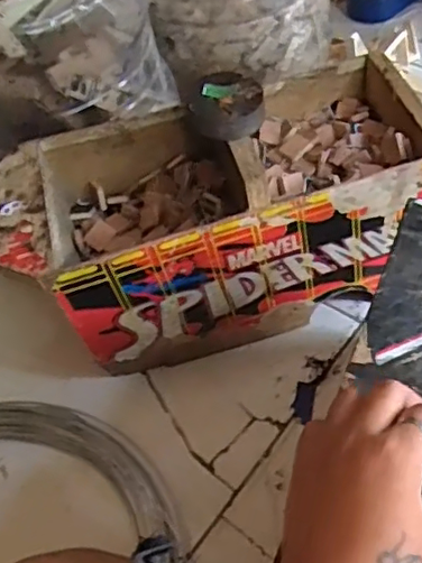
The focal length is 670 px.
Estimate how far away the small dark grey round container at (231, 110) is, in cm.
54.1
